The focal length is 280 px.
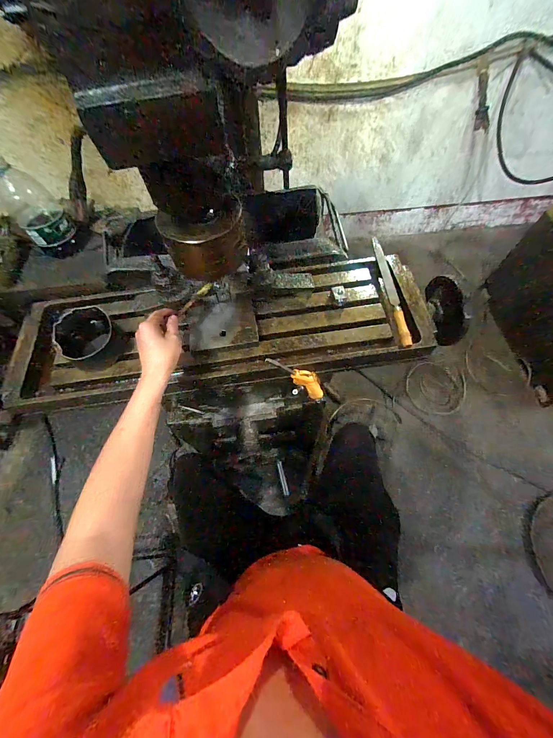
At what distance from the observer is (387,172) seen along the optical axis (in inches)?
60.92

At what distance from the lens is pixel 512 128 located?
1.466 meters

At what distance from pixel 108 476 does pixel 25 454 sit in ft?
5.069

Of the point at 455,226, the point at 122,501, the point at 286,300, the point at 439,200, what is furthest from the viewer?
the point at 455,226

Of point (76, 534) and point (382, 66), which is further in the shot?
point (382, 66)

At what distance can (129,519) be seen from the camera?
0.344 meters

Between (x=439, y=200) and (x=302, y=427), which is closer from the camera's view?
(x=302, y=427)

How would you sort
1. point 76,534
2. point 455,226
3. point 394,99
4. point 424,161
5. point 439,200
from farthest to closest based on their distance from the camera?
1. point 455,226
2. point 439,200
3. point 424,161
4. point 394,99
5. point 76,534

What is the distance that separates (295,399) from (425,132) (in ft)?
5.120

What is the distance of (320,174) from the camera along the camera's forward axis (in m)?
1.488

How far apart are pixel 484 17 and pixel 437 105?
26.0 centimetres

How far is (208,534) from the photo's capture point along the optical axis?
60.1 centimetres

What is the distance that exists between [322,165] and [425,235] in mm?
983

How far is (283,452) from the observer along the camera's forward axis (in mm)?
672

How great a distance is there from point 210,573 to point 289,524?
186 millimetres

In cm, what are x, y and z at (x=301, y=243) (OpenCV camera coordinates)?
(5.6, -27.9, 63.1)

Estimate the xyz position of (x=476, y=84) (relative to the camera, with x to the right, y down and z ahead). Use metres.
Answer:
(0.850, -1.208, 1.206)

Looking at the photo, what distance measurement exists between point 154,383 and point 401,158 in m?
1.764

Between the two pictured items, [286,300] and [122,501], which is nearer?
[122,501]

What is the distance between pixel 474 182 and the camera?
1596mm

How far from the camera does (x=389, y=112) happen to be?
1309 mm

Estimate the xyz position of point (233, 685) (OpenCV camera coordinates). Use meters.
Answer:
(-0.025, 0.185, 0.167)

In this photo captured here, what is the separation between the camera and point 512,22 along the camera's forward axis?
105.3cm
